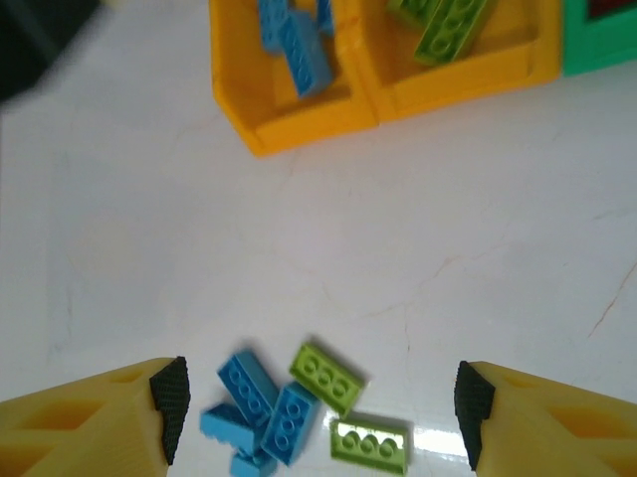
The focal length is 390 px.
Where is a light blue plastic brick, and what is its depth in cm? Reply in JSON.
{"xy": [289, 429], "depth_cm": 33.7}
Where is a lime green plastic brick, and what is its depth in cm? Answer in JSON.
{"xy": [328, 380], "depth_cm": 33.2}
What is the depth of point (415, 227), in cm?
31.4
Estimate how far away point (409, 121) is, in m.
0.32
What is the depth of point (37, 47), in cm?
15.3
